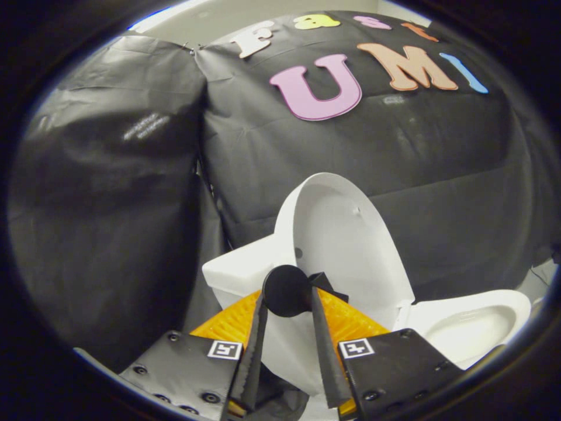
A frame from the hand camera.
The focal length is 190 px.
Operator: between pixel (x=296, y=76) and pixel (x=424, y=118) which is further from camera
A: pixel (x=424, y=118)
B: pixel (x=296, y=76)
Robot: B
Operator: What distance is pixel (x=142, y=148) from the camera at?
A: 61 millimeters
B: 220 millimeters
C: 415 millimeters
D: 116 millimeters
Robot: C
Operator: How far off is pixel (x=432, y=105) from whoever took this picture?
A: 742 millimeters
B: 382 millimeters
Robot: B
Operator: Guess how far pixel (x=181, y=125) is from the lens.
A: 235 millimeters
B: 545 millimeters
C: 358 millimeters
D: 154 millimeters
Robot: B
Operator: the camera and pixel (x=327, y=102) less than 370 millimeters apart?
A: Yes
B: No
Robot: B
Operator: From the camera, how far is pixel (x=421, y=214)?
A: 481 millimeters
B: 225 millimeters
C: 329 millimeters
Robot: A
